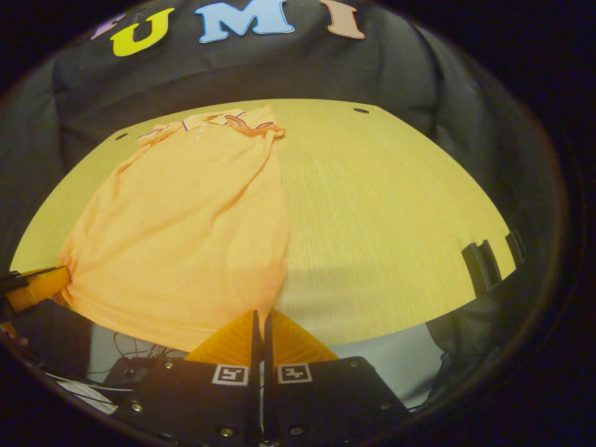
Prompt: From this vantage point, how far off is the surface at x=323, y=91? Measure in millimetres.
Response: Roughly 587 millimetres.

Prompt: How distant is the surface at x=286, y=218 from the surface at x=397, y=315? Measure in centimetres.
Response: Looks like 16.0 centimetres.

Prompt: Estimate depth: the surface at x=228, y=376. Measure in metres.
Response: About 0.052 metres from the camera.

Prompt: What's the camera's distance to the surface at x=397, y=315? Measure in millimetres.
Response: Around 148 millimetres.

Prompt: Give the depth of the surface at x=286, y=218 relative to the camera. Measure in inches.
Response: 8.4 inches.

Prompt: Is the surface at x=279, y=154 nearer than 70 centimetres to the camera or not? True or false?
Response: true

